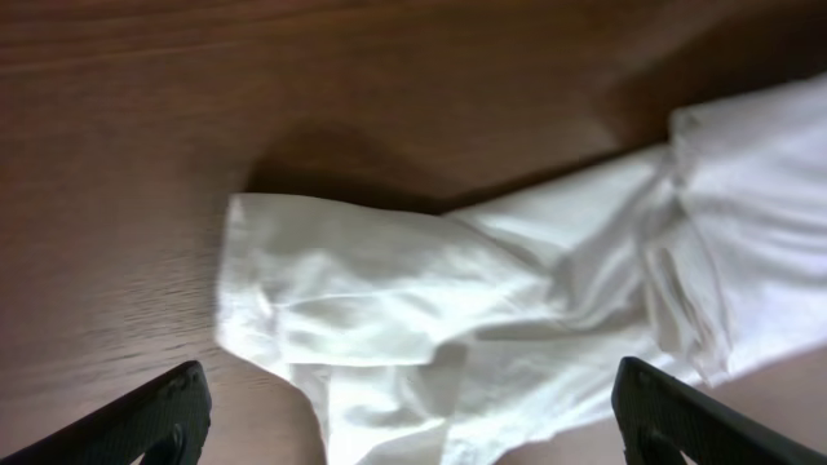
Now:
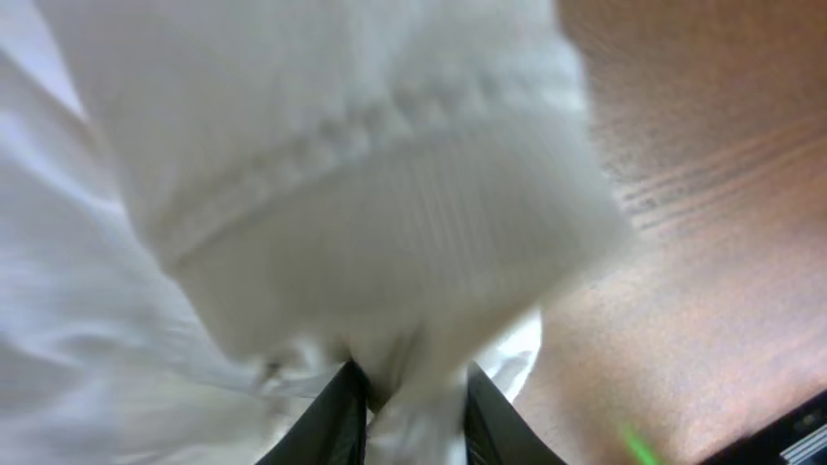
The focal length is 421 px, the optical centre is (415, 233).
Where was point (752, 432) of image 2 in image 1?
out of view
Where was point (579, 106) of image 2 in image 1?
out of view
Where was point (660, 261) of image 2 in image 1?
out of view
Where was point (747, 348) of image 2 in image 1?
out of view
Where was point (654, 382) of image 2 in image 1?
out of view
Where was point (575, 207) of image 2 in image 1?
out of view
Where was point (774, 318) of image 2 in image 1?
out of view
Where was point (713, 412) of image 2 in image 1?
out of view
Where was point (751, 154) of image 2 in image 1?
out of view
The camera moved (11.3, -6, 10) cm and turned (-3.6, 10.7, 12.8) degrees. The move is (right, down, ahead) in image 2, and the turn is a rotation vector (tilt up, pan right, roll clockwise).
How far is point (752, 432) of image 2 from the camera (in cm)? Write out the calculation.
Match in image 1: out of view, so can't triangulate
Depth ≈ 38.7 cm
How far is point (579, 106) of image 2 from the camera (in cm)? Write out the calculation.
Match in image 1: out of view, so can't triangulate
Depth ≈ 15.2 cm
